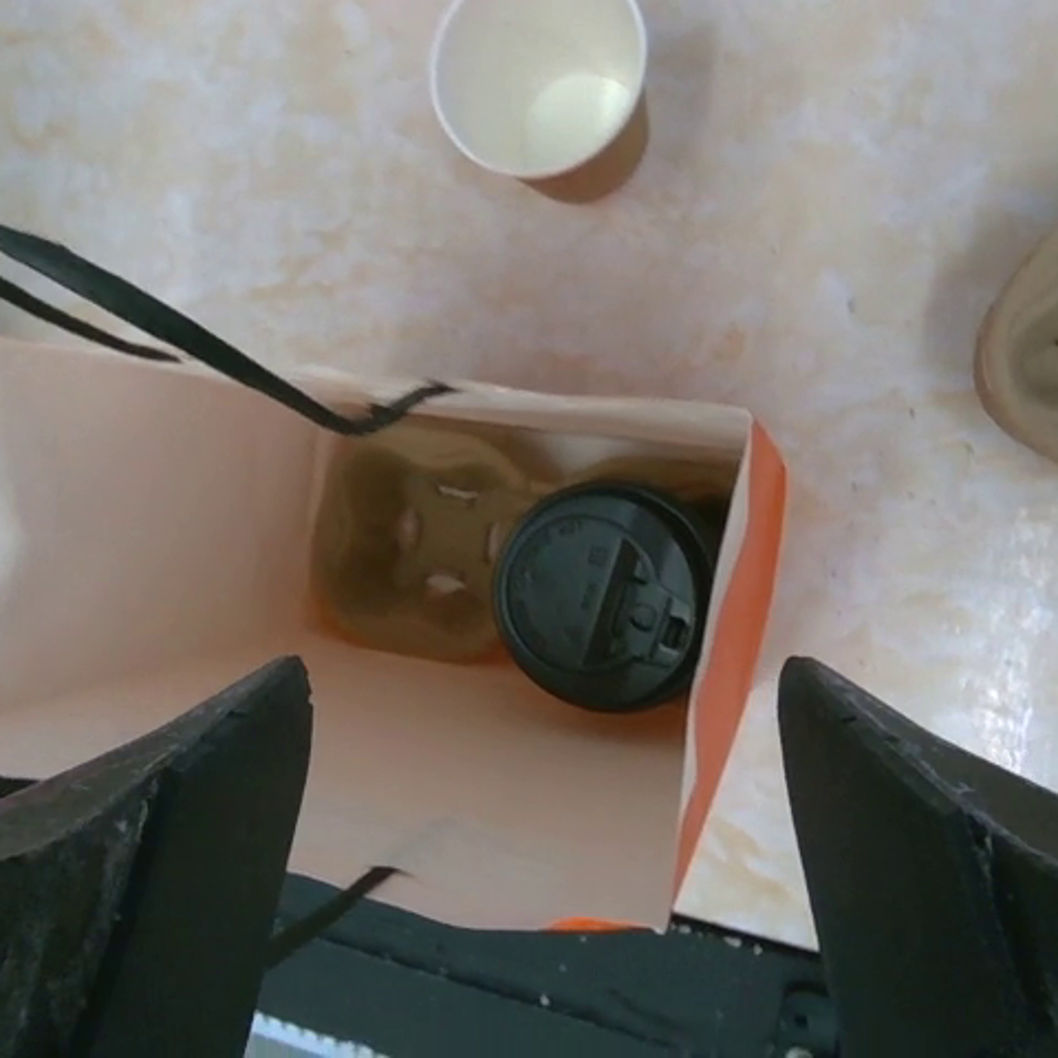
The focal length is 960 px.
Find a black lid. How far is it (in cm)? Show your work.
Location: (611, 552)
Edge pixels: (581, 705), (620, 484)
Apparent size = √((620 - 581)² + (705 - 484)²) = 224 px
Physical size ≈ 8.3 cm
Depth = focal length × physical size / apparent size = 960 × 8.3 / 224 = 35.6 cm
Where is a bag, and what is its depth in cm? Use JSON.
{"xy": [58, 622], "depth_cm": 30.3}
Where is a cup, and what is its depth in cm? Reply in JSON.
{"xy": [538, 60], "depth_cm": 43.6}
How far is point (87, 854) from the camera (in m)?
0.076
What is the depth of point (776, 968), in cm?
45.9
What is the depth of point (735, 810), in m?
0.463
